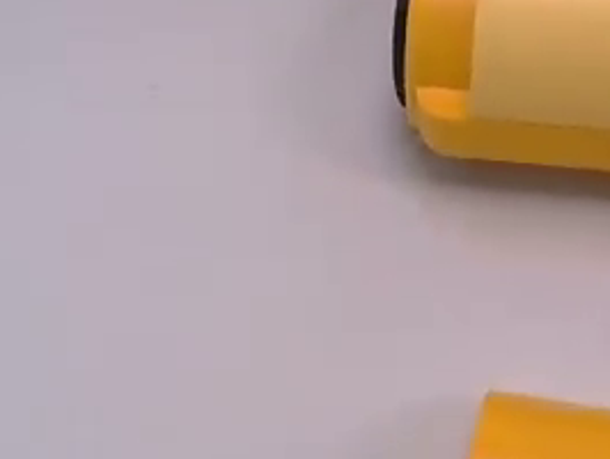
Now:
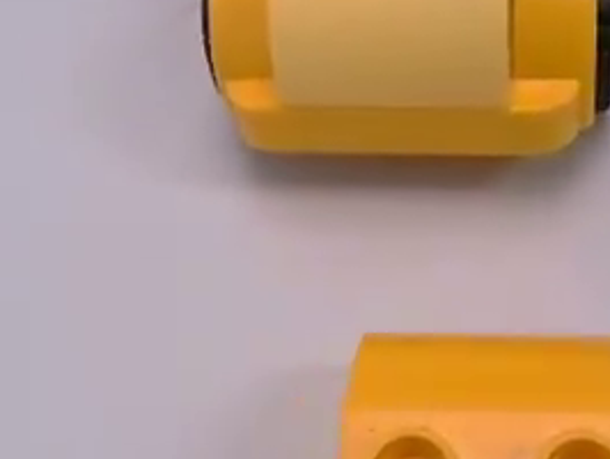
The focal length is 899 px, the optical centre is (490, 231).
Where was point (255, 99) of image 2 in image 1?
[445, 108]
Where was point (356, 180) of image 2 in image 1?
[517, 185]
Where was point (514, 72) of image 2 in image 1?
out of view
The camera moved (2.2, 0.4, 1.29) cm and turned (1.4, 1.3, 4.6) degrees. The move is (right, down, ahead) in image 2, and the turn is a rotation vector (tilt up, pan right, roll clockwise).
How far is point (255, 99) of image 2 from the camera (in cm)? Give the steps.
Same point in image 1: (445, 108)
Lens distortion: small
Without the rotation = (445, 108) rotated by (-1.4, -1.3, -4.6) degrees = (416, 135)
Shift in x = 416 - 255 = 161 px
Pixels from centre = 416 - 490 = -74 px
Depth = (focal length · move right - pixels from centre · move ahead) / shift = (899 · 2.2 - (-74) · 1.29) / 161 = (1977.8 - (-95.46)) / 161 = 2073.26 / 161 = 12.9 cm
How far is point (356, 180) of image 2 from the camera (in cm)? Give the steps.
Same point in image 1: (517, 185)
Lens distortion: small
Without the rotation = (517, 185) rotated by (-1.4, -1.3, -4.6) degrees = (494, 206)
Shift in x = 494 - 356 = 138 px
Pixels from centre = 494 - 490 = 4 px
Depth = (focal length · move right - pixels from centre · move ahead) / shift = (899 · 2.2 - 4 · 1.29) / 138 = (1977.8 - 5.16) / 138 = 1972.64 / 138 = 14.3 cm
